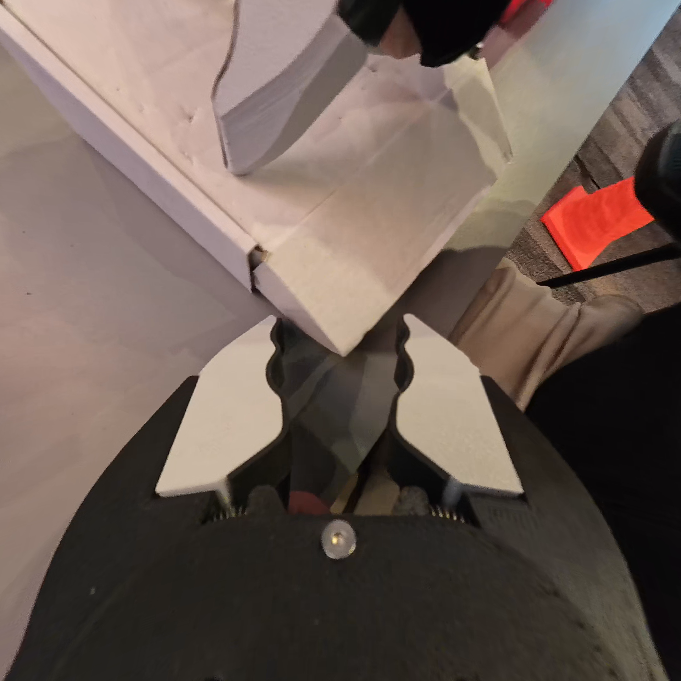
Find the distance between point (375, 304) and point (352, 162). Give it in inches. Leave out the unit.
Answer: 2.2
From the camera, how far is point (352, 162) (inches)? Leave out the unit.
Answer: 4.4
Point (113, 152) is how far from point (643, 213) (inches)? Leave out the unit.
Answer: 62.5
I'm wondering how far point (187, 420) is from point (622, 131). Give it in inches. Leave out the unit.
Answer: 95.2
is point (113, 152) more distant from the lens than point (622, 131)
Write 1 for yes and 0 for no.
Answer: 0
